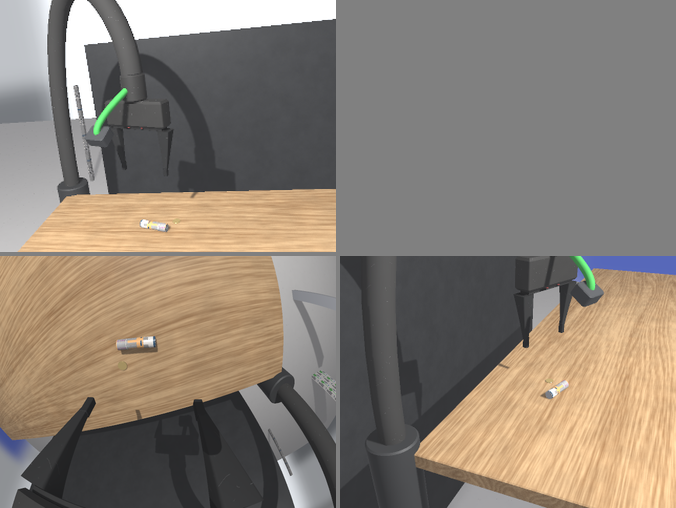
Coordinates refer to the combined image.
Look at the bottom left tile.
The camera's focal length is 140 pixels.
For this image, determine the depth of the coin at (122, 365).
A) 15 cm
B) 25 cm
C) 41 cm
B)
For this image, determine the depth of the battery at (136, 343).
A) 21 cm
B) 10 cm
C) 5 cm
A)
For this image, determine the depth of the spot at pixel (187, 265).
A) 16 cm
B) 9 cm
A)
For this image, determine the depth of the spot at pixel (231, 394).
A) 73 cm
B) 237 cm
C) 132 cm
A)
For this image, determine the depth of the spot at pixel (160, 476).
A) 20 cm
B) 31 cm
C) 50 cm
D) 80 cm
C)
For this image, determine the depth of the spot at pixel (40, 396).
A) 30 cm
B) 15 cm
A)
Would the spot at pixel (123, 280) be farther from the viewpoint than the spot at pixel (149, 358)?
A) No
B) Yes
A)
At what distance from the camera does the spot at pixel (55, 330) appear?
A) 10 cm
B) 21 cm
B)
